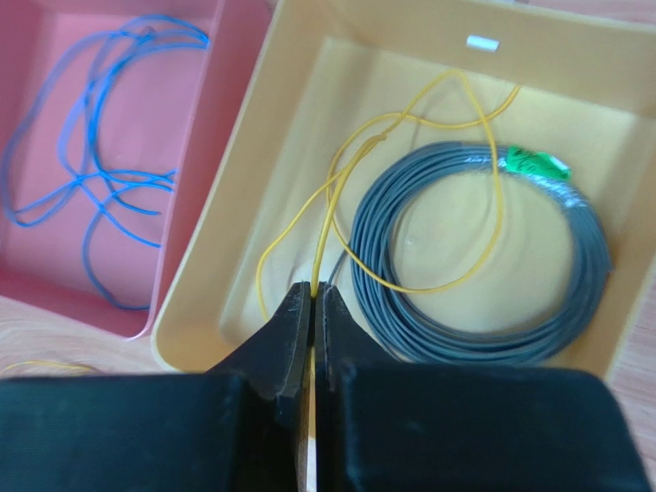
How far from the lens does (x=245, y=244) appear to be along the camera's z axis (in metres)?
0.254

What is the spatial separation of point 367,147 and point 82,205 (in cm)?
19.6

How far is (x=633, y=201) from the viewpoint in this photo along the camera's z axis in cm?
20.8

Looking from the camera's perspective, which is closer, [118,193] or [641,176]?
[641,176]

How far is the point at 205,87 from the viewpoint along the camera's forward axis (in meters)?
0.211

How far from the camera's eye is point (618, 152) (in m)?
0.218

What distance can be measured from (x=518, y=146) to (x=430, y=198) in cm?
4.9

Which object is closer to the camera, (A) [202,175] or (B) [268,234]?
(A) [202,175]

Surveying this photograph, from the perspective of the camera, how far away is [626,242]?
0.197m

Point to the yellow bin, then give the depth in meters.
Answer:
(224, 210), 0.219 meters

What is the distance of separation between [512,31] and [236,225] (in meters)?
0.157

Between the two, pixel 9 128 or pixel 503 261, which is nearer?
pixel 503 261

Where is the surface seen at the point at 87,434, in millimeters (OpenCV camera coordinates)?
(-17, 14, 31)

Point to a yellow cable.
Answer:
(323, 231)

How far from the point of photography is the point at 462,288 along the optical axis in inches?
8.98

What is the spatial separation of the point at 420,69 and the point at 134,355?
24.2cm

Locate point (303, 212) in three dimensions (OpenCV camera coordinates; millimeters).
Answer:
(-14, -19, 252)

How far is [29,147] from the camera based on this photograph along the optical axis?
306mm

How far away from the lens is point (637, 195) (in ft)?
0.679
